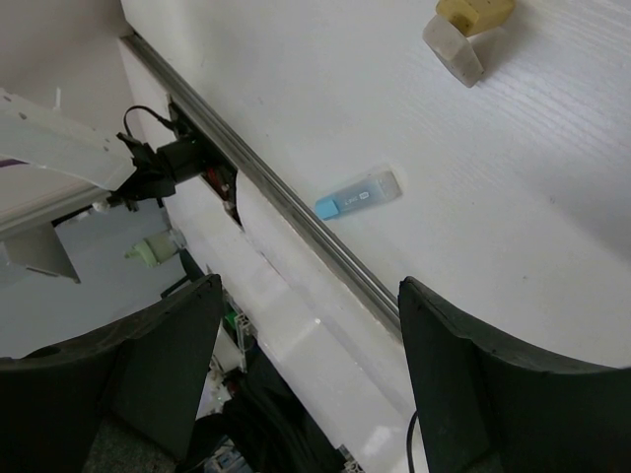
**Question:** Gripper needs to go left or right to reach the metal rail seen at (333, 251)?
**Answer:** right

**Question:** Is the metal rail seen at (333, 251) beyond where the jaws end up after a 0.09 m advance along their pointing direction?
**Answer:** Yes

